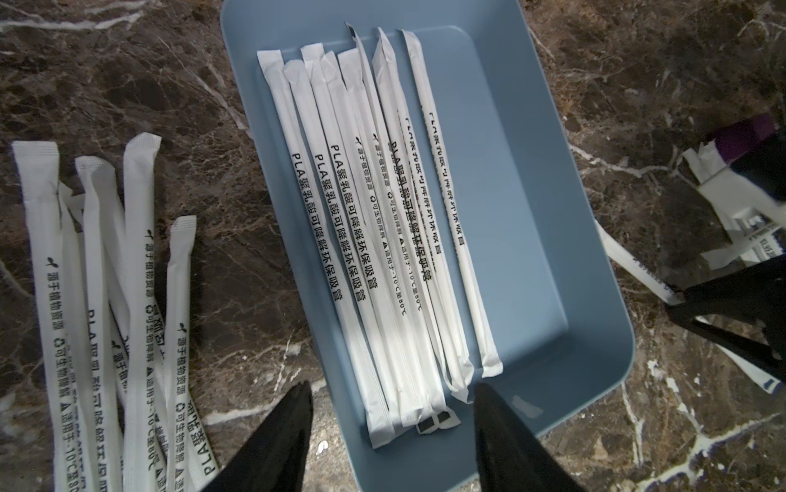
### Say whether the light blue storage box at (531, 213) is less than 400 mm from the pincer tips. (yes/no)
yes

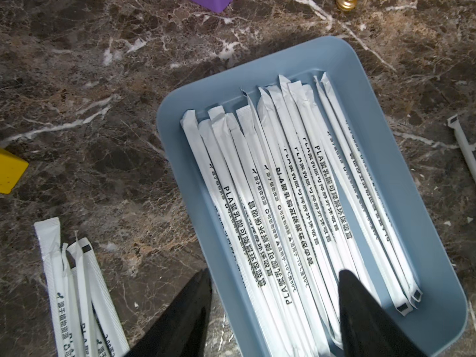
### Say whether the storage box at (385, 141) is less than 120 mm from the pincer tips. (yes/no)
no

